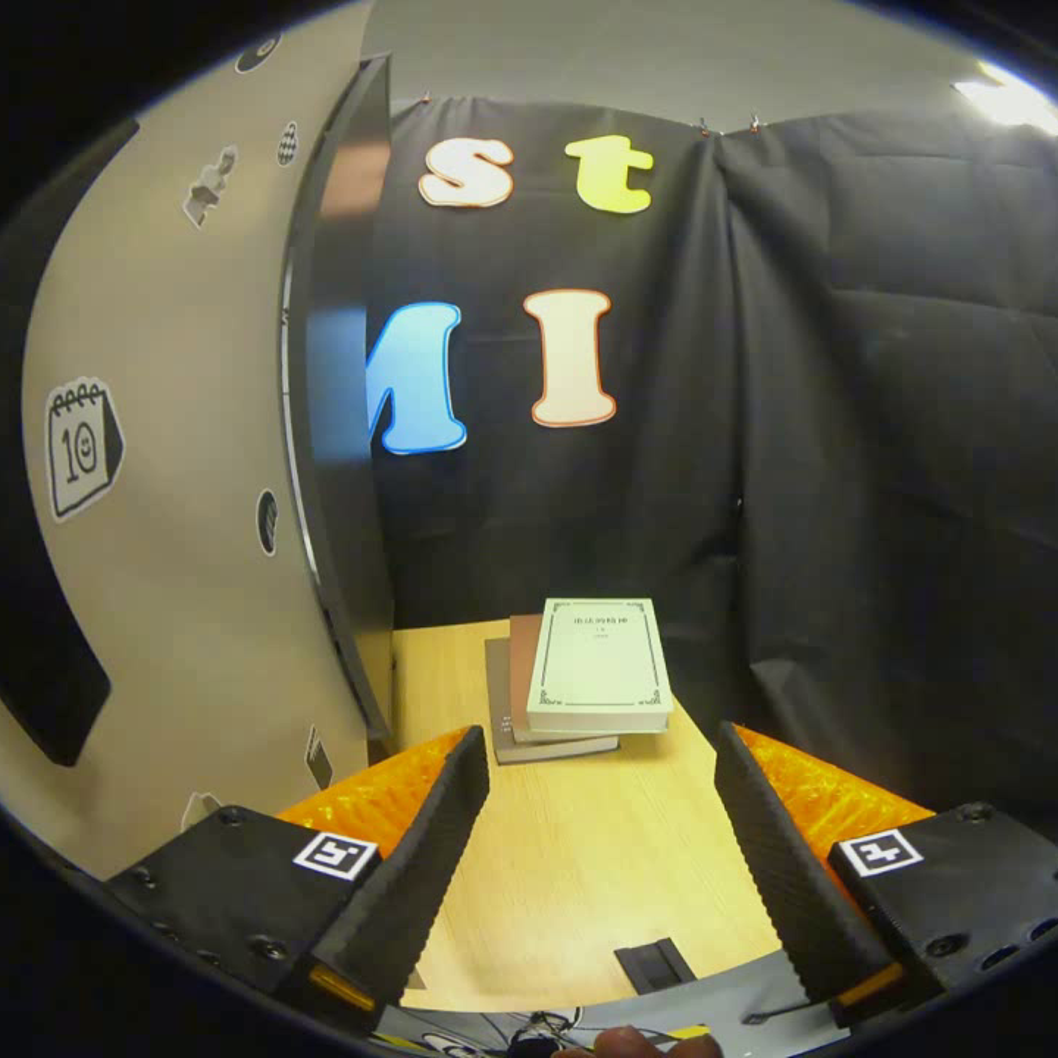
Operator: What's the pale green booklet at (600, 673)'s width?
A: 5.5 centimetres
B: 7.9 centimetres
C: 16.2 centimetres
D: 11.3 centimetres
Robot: C: 16.2 centimetres
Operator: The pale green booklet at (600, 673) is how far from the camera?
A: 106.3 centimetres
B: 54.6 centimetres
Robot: B: 54.6 centimetres
